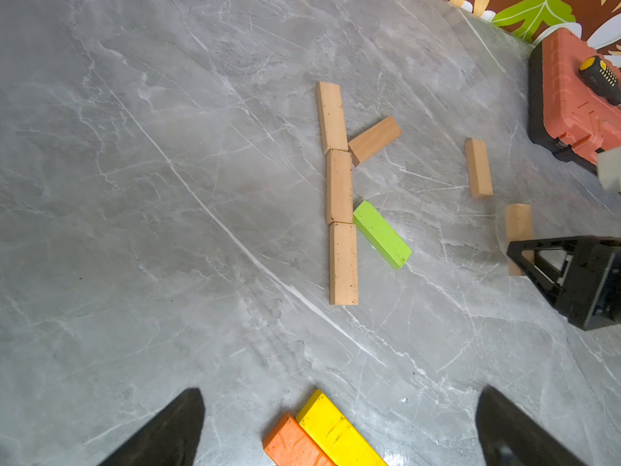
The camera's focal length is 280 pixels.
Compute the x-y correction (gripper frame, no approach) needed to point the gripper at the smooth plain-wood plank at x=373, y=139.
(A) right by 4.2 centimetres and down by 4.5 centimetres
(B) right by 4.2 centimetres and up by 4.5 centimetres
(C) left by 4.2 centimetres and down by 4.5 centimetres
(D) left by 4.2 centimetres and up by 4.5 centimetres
(B)
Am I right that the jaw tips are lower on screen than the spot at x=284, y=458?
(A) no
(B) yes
(A)
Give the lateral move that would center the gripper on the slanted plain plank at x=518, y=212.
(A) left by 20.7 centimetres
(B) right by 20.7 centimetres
(B)
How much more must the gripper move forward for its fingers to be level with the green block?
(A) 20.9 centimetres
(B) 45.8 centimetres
(A)
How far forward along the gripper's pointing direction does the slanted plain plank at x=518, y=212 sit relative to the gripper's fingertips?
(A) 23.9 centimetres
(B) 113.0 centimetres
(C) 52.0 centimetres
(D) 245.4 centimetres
(A)
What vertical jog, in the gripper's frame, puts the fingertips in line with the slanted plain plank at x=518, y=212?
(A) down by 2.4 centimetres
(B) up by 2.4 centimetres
(A)
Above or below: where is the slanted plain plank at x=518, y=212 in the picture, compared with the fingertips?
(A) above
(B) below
(A)
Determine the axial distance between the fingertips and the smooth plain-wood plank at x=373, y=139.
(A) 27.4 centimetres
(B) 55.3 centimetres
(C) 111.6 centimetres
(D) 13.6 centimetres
(A)
